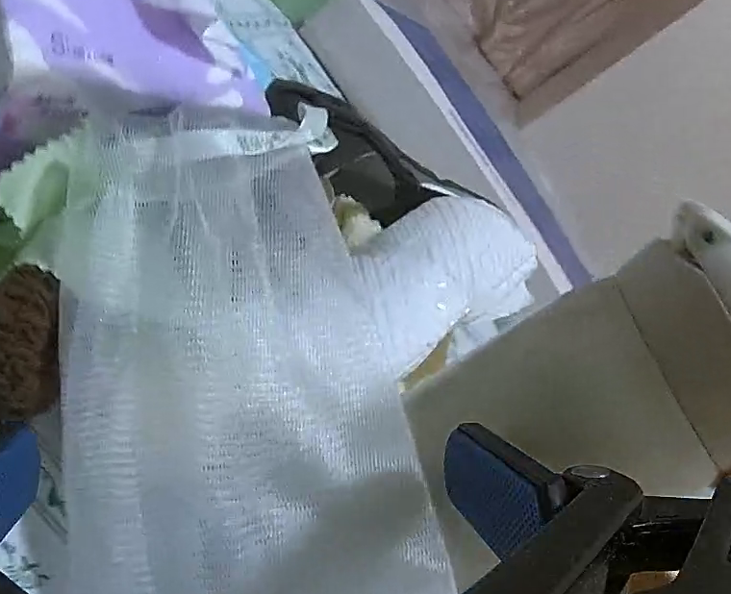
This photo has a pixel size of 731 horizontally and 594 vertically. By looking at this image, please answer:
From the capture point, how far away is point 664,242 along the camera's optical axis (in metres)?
0.168

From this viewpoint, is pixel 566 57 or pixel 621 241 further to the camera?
pixel 566 57

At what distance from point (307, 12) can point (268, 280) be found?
1.497 feet

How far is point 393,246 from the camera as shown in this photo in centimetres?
25.6

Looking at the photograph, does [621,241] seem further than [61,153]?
Yes

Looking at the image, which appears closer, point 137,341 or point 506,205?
point 137,341

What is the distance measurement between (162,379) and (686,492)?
0.131 m

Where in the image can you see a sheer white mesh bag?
(245,364)

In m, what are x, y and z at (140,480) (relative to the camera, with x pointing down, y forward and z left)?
(0.044, 0.160, 0.052)

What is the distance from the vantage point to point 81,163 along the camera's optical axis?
192 millimetres

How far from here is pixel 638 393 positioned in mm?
154

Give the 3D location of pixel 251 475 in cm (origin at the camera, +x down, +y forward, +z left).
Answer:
(4.2, 16.2, 2.6)

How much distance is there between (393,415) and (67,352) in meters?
0.082

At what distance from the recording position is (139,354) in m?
0.171

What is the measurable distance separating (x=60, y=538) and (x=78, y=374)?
44 millimetres

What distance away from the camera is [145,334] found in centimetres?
17.3

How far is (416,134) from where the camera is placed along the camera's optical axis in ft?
1.849

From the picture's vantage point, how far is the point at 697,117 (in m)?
1.283
